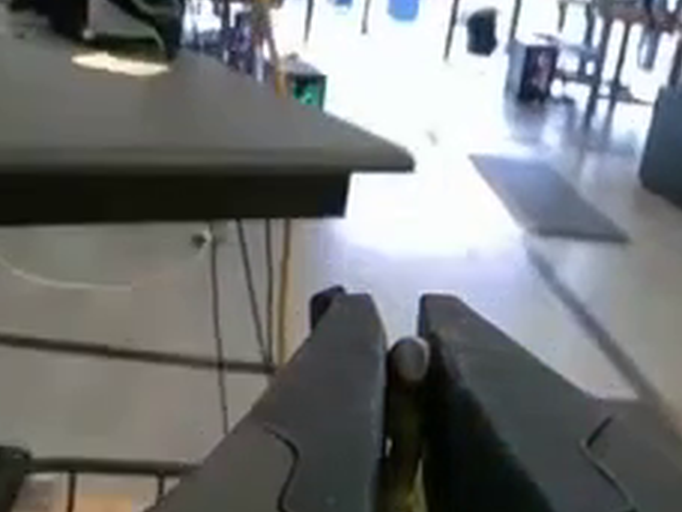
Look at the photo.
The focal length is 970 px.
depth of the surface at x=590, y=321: 3.19 metres
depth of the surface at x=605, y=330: 3.12 metres
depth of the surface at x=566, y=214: 4.29 metres
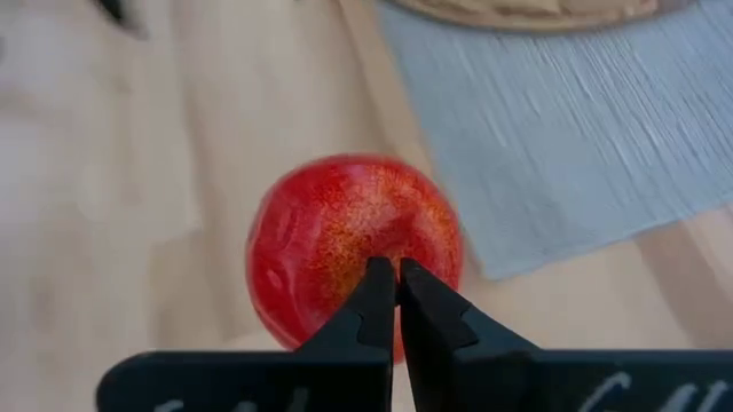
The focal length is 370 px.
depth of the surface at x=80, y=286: 0.26 metres
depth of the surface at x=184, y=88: 0.29 metres
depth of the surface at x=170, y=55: 0.30 metres
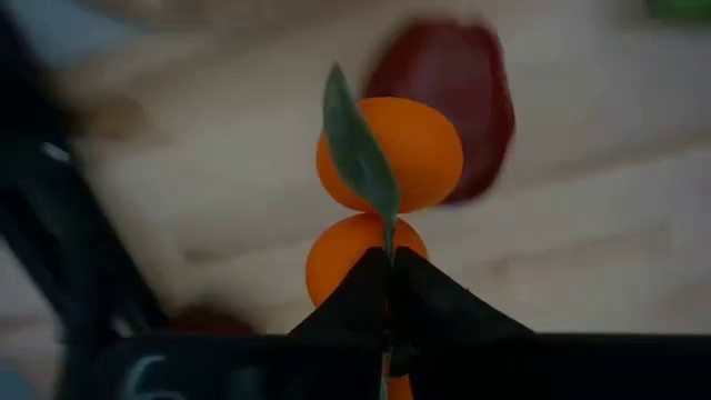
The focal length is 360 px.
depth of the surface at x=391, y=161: 0.10 metres
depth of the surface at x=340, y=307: 0.07 metres
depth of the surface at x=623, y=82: 0.20 metres
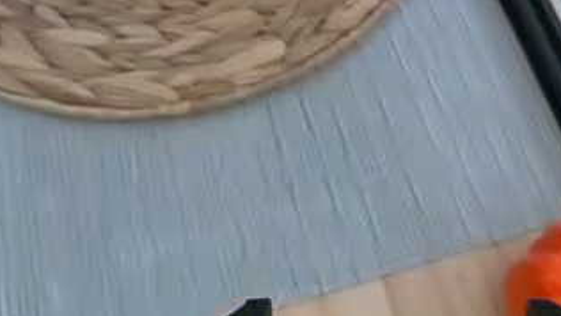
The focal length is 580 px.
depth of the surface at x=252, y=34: 0.36 metres
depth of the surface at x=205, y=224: 0.32 metres
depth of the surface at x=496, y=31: 0.36 metres
